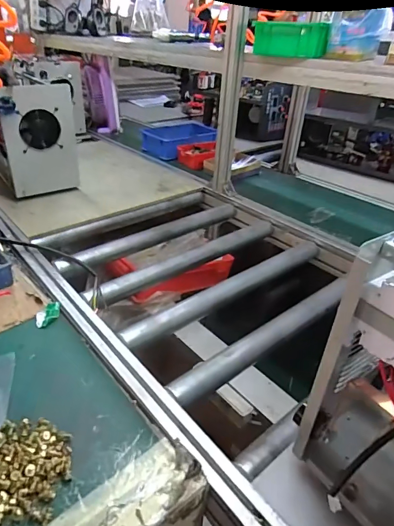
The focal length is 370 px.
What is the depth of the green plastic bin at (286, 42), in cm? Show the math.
Opposite edges: (254, 39), (328, 40)
Real size ~ 18.1 cm
Size in pixels = sqrt((328 - 254)**2 + (40 - 39)**2) = 74 px
Depth = focal length * real size / size in pixels = 370 * 18.1 / 74 = 90.5 cm
